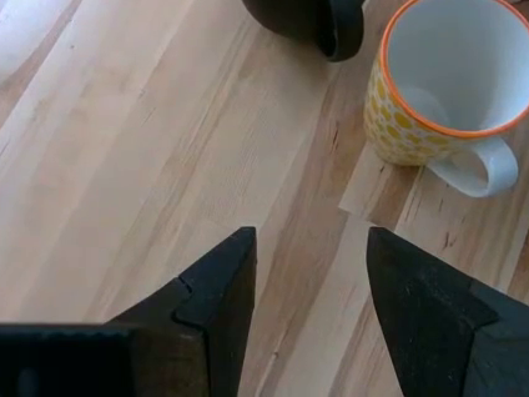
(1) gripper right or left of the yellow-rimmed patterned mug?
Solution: Left
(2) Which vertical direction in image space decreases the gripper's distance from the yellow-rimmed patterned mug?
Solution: Up
